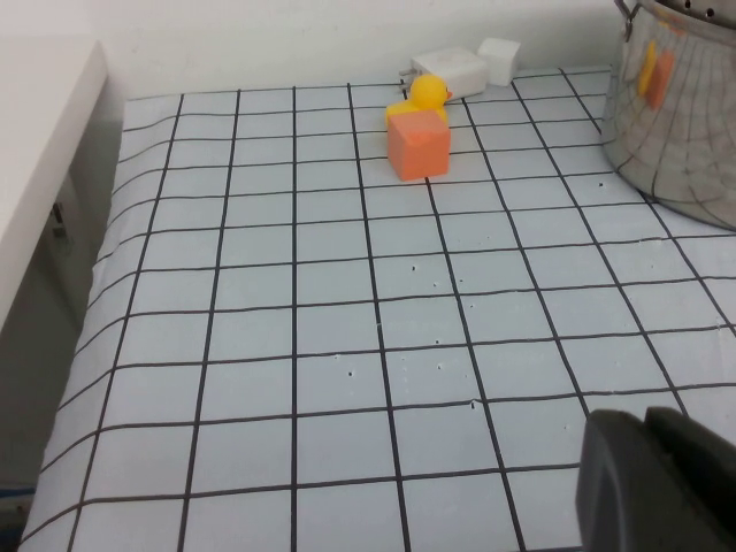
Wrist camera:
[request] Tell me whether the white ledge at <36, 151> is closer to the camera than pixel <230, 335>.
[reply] no
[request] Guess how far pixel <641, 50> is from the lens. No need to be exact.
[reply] 45 centimetres
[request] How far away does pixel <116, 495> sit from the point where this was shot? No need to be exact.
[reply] 32 centimetres
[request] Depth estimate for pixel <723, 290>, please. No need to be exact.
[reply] 42 centimetres
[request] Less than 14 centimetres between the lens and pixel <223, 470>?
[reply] no
